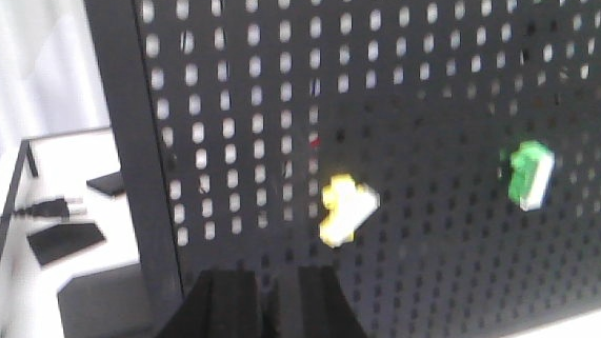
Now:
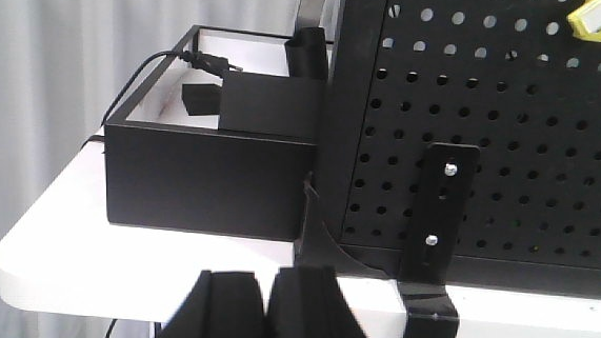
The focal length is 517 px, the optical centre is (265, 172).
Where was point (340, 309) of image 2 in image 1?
on the gripper
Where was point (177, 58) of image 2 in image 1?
[12, 217]
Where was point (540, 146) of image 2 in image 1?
hidden
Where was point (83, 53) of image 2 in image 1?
out of view
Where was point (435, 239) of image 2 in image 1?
out of view
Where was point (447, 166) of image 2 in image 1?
out of view
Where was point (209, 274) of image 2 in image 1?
on the gripper
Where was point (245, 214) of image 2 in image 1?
out of view
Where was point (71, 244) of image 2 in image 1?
out of view
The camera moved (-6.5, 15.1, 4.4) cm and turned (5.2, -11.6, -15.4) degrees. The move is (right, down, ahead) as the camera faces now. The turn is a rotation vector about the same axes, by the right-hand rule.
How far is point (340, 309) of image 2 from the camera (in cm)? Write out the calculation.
Same point in image 1: it moves with the camera, so can't triangulate
Estimated depth ≈ 9.4 cm
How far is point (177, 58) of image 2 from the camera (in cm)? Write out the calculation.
Same point in image 1: (12, 217)
Lens distortion: small
Without the rotation = (12, 217) rotated by (-5.2, 11.6, 15.4) degrees = (121, 208)
Disparity in y = 208 - 58 = 150 px
Pixels from centre = 208 - 172 = 36 px
Depth = (focal length · move down - pixels from centre · move ahead) / disparity = (517 · 15.1 - 36 · 4.4) / 150 = (7806.7 - 158.4) / 150 = 7648.3 / 150 = 51.0 cm
